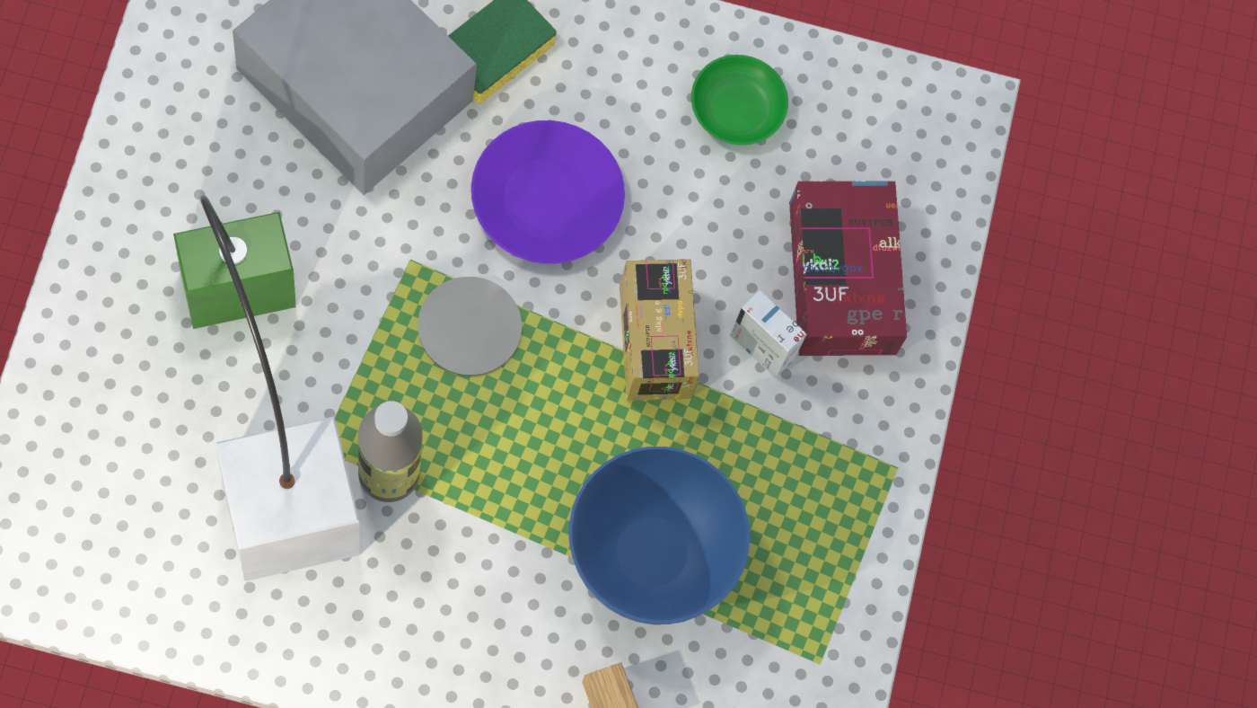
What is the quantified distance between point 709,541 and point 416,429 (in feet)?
1.07

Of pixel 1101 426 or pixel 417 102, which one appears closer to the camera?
pixel 417 102

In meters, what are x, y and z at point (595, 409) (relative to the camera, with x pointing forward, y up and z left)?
(2.650, -0.055, 0.033)

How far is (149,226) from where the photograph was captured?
266.6cm

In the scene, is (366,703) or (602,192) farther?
(602,192)

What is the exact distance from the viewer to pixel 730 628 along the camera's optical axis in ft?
8.51

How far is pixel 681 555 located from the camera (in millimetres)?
2607

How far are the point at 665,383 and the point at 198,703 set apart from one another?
1009 mm

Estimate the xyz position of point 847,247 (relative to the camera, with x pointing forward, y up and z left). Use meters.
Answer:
(2.667, 0.107, -0.220)

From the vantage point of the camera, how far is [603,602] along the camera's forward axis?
8.244 feet

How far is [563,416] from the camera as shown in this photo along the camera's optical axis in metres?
2.65

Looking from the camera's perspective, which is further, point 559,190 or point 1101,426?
point 1101,426

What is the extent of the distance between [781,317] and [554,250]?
0.815 feet

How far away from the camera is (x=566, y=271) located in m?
2.69

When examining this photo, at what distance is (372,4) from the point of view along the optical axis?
2663 mm

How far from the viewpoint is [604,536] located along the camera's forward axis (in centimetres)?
260.1

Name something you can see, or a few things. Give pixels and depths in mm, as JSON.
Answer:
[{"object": "plate", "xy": [548, 191], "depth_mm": 2715}]

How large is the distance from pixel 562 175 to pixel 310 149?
0.26 metres
